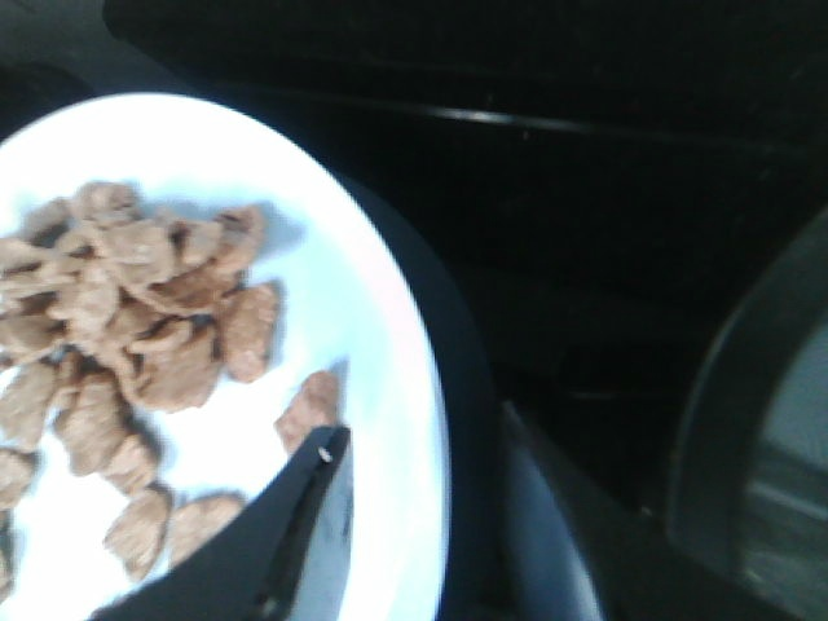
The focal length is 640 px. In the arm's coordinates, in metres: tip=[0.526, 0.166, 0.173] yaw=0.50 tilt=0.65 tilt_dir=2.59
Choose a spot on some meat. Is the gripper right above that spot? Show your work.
Meat: pixel (312, 408)
Going straight down, the gripper lands at: (452, 464)
Gap right in the image ≈ -0.041 m
Gap up in the image ≈ 0.013 m
Image right, in the arm's axes = (cos(yaw), sin(yaw)) = (cos(0.50), sin(0.50)) = (0.878, 0.479)
Image up, in the arm's axes = (-sin(yaw), cos(yaw)) = (-0.479, 0.878)
Move = gap right × image right + gap up × image up = -0.041 × (0.878, 0.479) + 0.013 × (-0.479, 0.878) = (-0.042, -0.008) m
New position = tip + move = (0.526, 0.166) + (-0.042, -0.008) = (0.484, 0.158) m
Length of the move = √((-0.042)² + (-0.008)²) = 0.043 m
Lined up (within 0.02 m)? 0.043 ≥ 0.02, so no
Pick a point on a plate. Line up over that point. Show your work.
Plate: pixel (199, 158)
Going straight down, the gripper lands at: (452, 464)
Gap right in the image ≈ -0.066 m
Gap up in the image ≈ 0.078 m
Image right, in the arm's axes = (cos(yaw), sin(yaw)) = (cos(0.50), sin(0.50)) = (0.878, 0.479)
Image up, in the arm's axes = (-sin(yaw), cos(yaw)) = (-0.479, 0.878)
Move = gap right × image right + gap up × image up = -0.066 × (0.878, 0.479) + 0.078 × (-0.479, 0.878) = (-0.095, 0.037) m
New position = tip + move = (0.526, 0.166) + (-0.095, 0.037) = (0.431, 0.203) m
Length of the move = √((-0.095)² + 0.037²) = 0.102 m
Lined up before moving (within 0.02 m)? 0.102 ≥ 0.02, so no
